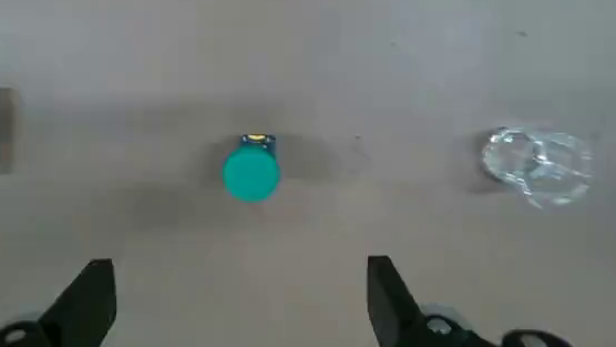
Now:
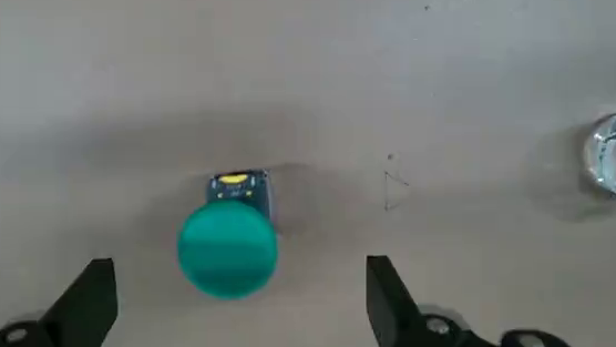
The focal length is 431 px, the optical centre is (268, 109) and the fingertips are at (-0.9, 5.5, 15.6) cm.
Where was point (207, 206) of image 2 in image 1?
[240, 150]
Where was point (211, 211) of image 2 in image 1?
[242, 153]
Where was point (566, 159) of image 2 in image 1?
[471, 153]
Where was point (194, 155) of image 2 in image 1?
[229, 121]
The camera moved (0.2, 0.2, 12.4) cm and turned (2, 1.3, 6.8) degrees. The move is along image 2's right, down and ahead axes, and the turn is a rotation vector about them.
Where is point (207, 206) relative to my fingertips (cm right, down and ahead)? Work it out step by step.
Same point in image 1: (240, 150)
Lens distortion: small
Corrected for the turn = (240, 150) rotated by (-2, -1.3, -6.8) degrees = (236, 169)
Shift in y = 169 − 206 = -37 px
Pixels from centre = 169 − 109 = 60 px
Depth = (focal length × move down − pixels from centre × move ahead) / shift = (431 × 0.2 − 60 × 12.4) / (-37) = (86.2 − 744) / (-37) = -657.8 / (-37) = 17.8 cm
Right of the camera = (x − centre x) × depth / focal length = (207 − 268) × 17.8 / 431 = -2.5 cm
Down from the camera = (y − centre y) × depth / focal length = (206 − 109) × 17.8 / 431 = 4.0 cm
Offset = (right, down, depth) − fingertips = (-2.5, 4.0, 17.8) − (-0.9, 5.5, 15.6) = (-1.6, -1.5, 2.2) cm
Is that point where the fingertips would close? no
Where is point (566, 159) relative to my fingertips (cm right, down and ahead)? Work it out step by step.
Same point in image 1: (471, 153)
Lens distortion: small
Corrected for the turn = (471, 153) rotated by (-2, -1.3, -6.8) degrees = (464, 144)
Shift in x = 464 − 566 = -102 px
Pixels from centre = 464 − 268 = 196 px
Depth = (focal length × move right − pixels from centre × move ahead) / shift = (431 × 0.2 − 196 × 12.4) / (-102) = (86.2 − 2430.4) / (-102) = -2344.2 / (-102) = 23.0 cm
Right of the camera ≈ 16.2 cm
Down from the camera ≈ 2.7 cm
Offset = (right, down, depth) − fingertips = (16.2, 2.7, 23.0) − (-0.9, 5.5, 15.6) = (17.1, -2.8, 7.4) cm
Is that point where the fingertips would close? no
